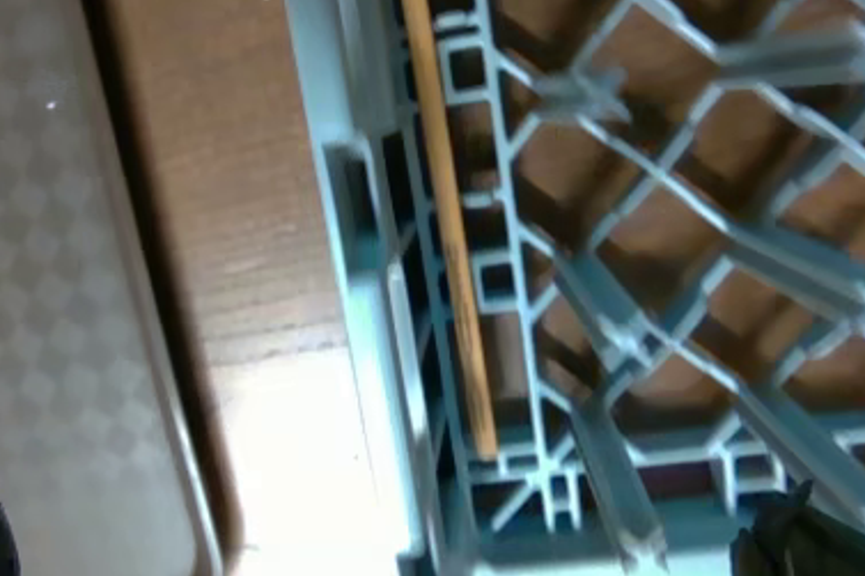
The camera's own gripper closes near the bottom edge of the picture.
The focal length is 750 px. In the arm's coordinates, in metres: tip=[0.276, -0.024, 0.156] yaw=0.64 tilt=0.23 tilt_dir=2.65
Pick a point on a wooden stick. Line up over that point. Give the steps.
Wooden stick: pixel (450, 196)
Spot straight below the gripper: (398, 382)
Error right in the picture ≈ 0.011 m
Error up in the picture ≈ 0.034 m
Picture right, in the arm's axes = (cos(yaw), sin(yaw)) = (cos(0.64), sin(0.64)) = (0.802, 0.597)
Picture up, in the arm's axes = (-sin(yaw), cos(yaw)) = (-0.597, 0.802)
Move = error right · picture right + error up · picture up = 0.011 · (0.802, 0.597) + 0.034 · (-0.597, 0.802) = (-0.011, 0.034) m
New position = tip + move = (0.276, -0.024) + (-0.011, 0.034) = (0.265, 0.010) m
Distance to move = √((-0.011)² + 0.034²) = 0.036 m
Lined up to begin with (within 0.02 m)? 0.036 ≥ 0.02, so no
